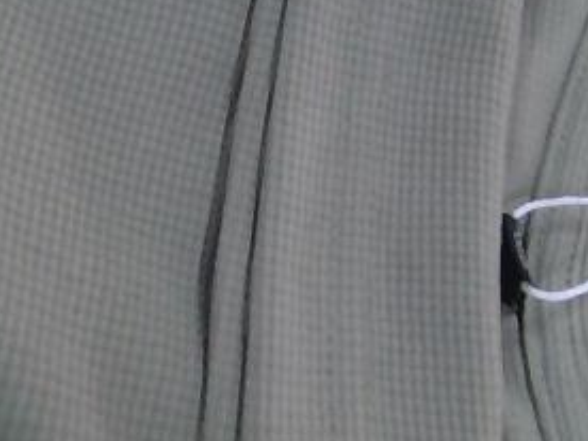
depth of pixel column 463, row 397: 0.173 meters
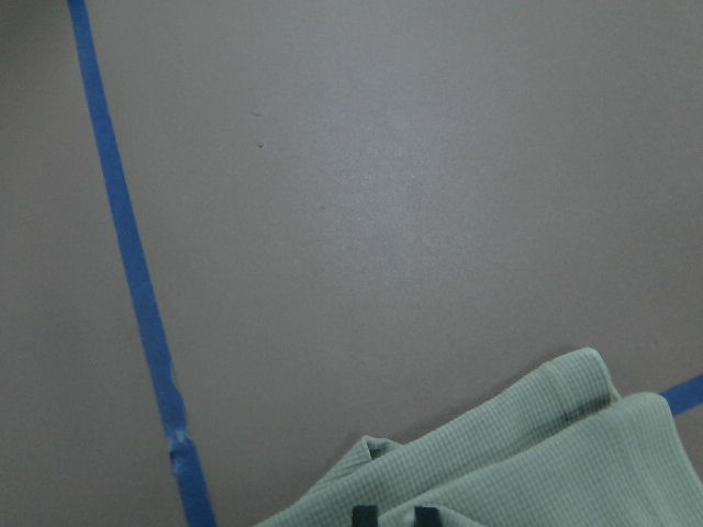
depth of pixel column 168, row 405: 0.206 meters
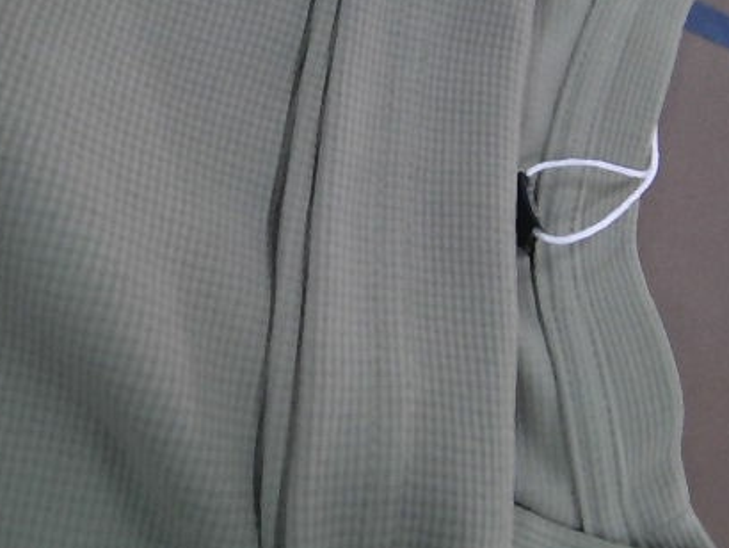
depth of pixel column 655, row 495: 0.185 meters
